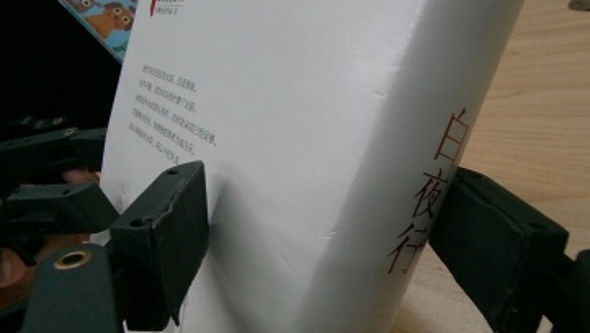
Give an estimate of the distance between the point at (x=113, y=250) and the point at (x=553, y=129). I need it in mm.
My estimate is 260 mm.

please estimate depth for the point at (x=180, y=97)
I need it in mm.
Its depth is about 137 mm.

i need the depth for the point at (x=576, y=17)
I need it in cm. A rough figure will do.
Looks like 32 cm.

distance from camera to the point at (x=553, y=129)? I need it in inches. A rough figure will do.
Depth: 9 in.

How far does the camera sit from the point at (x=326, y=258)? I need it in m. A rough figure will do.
Looks like 0.07 m.

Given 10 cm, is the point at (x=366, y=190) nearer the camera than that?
Yes.

